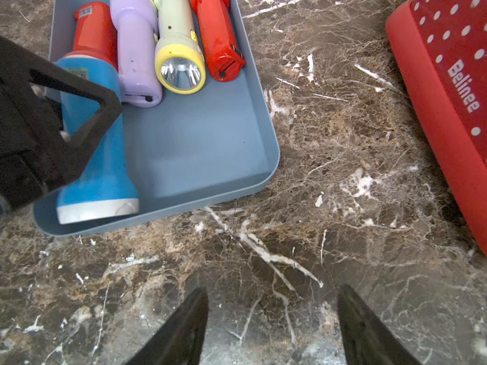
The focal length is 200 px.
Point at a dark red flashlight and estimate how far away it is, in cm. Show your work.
Pixel: (225, 57)
Opposite edges: (202, 42), (234, 34)
Size in pixels = sqrt((234 - 202)**2 + (42 - 34)**2) = 33 px
Real size ~ 3.4 cm
Depth = focal length * real size / size in pixels = 200 * 3.4 / 33 = 20.6 cm
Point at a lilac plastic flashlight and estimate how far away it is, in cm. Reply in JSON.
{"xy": [134, 14], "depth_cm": 21.0}
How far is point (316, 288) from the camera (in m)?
0.172
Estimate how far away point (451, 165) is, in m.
0.175
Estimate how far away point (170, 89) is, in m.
0.208
